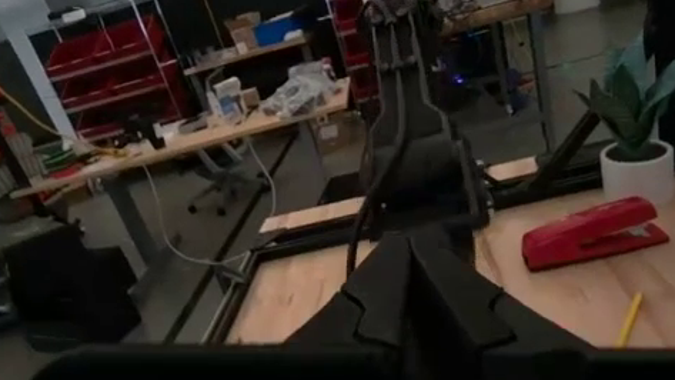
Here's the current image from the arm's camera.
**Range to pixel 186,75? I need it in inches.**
174.5

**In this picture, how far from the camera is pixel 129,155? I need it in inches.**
95.8

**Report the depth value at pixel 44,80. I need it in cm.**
474.1

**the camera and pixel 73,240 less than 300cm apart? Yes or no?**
yes

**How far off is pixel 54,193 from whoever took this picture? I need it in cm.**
272.0

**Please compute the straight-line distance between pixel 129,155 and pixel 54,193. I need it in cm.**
63.5

